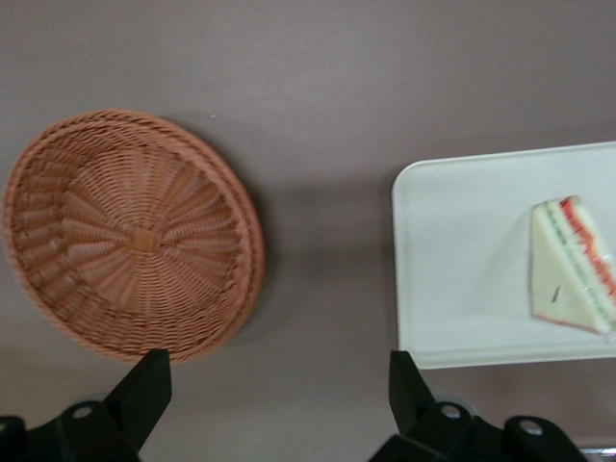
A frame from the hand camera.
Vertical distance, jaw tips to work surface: 287 mm.
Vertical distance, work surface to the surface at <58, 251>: 19 mm.
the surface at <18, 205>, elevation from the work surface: 51 mm.
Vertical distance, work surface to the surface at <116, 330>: 33 mm.
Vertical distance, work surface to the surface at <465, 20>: 0 mm.
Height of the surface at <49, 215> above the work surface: 24 mm.
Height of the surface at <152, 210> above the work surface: 15 mm.
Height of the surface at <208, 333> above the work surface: 45 mm.
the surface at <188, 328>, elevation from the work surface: 28 mm.
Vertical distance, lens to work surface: 427 mm.
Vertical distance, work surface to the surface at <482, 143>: 0 mm.
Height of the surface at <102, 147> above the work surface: 22 mm.
